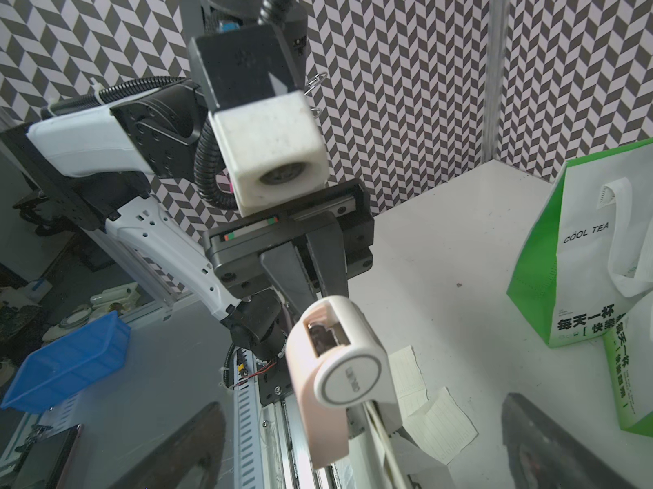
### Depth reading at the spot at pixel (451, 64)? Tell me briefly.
The spot at pixel (451, 64) sits about 66.0 centimeters away.

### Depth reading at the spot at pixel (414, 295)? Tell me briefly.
The spot at pixel (414, 295) sits about 53.1 centimeters away.

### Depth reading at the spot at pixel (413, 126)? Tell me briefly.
The spot at pixel (413, 126) sits about 71.7 centimeters away.

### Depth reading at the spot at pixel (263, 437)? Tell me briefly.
The spot at pixel (263, 437) sits about 42.0 centimeters away.

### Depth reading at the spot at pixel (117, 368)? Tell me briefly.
The spot at pixel (117, 368) sits about 62.5 centimeters away.

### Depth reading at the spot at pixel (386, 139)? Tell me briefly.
The spot at pixel (386, 139) sits about 71.4 centimeters away.

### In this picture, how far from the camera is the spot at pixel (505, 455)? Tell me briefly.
31.5 centimeters or so.

